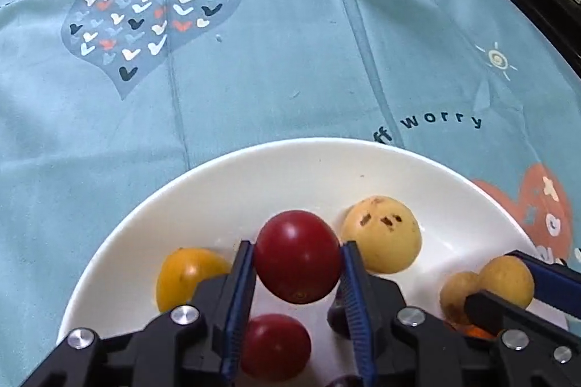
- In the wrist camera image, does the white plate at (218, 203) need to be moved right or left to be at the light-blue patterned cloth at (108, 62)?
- Left
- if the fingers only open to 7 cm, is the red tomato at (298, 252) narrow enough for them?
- Yep
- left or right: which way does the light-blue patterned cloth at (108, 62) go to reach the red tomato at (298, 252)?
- Right
